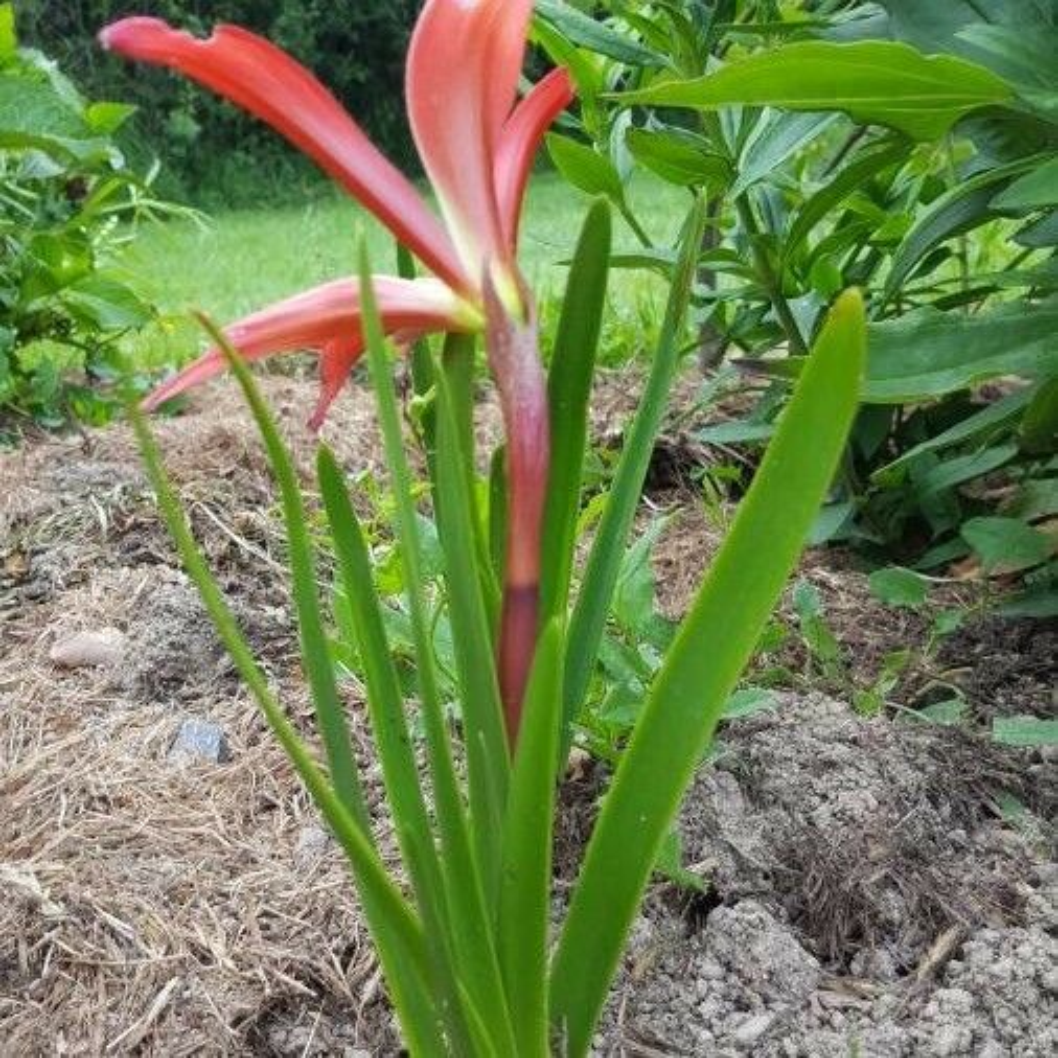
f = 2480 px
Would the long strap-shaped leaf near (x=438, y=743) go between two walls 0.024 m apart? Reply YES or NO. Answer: YES
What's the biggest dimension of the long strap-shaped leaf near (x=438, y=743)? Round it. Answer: approx. 0.21 m
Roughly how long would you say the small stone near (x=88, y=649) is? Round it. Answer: approx. 0.03 m
